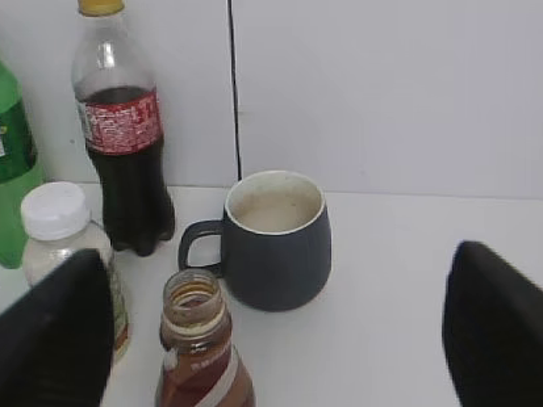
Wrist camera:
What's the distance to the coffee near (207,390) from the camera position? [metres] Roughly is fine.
0.34
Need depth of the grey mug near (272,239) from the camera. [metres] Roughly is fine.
0.45
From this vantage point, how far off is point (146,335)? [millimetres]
491
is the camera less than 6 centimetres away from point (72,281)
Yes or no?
no
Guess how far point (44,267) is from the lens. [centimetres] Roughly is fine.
40
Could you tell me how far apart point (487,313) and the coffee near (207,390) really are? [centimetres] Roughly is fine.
26
